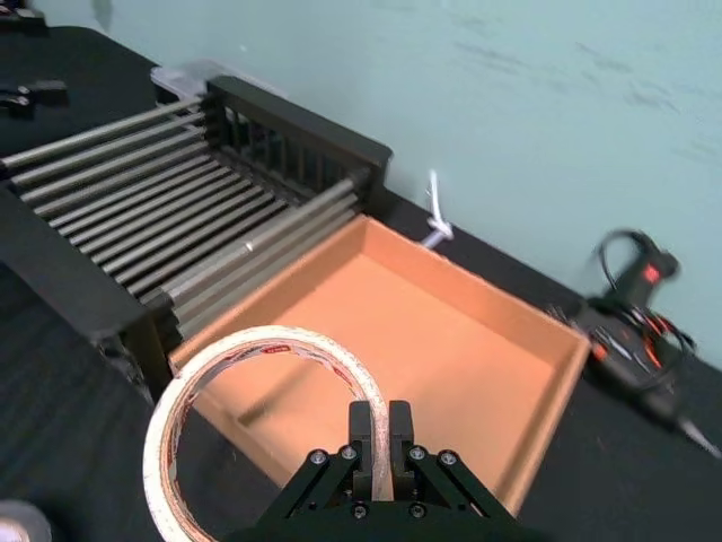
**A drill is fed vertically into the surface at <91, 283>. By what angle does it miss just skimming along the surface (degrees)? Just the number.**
89

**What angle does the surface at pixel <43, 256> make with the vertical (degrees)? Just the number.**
89

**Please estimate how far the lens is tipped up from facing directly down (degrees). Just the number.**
47

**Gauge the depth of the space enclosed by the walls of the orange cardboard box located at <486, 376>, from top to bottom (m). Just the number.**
0.038

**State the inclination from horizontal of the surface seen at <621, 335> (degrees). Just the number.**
26

